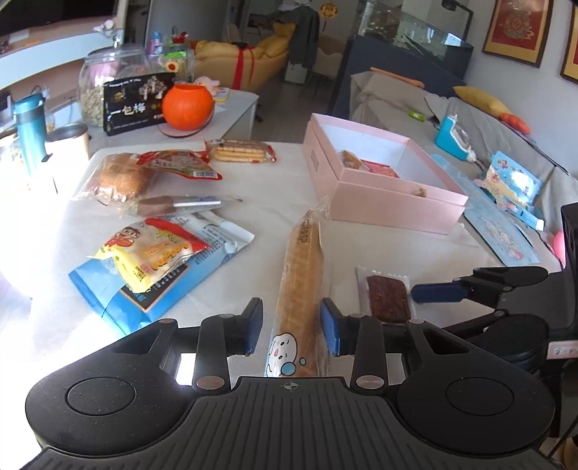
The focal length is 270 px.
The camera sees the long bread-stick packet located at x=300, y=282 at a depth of 151 millimetres.
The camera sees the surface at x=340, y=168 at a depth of 274 millimetres.
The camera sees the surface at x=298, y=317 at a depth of 134 millimetres.
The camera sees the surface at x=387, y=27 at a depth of 1504 millimetres.
